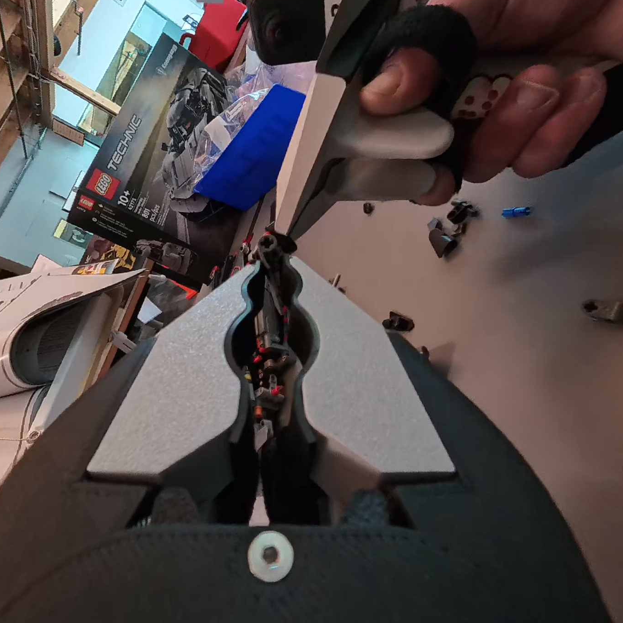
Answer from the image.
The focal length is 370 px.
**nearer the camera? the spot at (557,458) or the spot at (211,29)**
spot at (557,458)

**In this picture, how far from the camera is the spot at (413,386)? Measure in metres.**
0.083

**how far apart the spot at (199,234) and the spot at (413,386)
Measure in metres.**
0.615

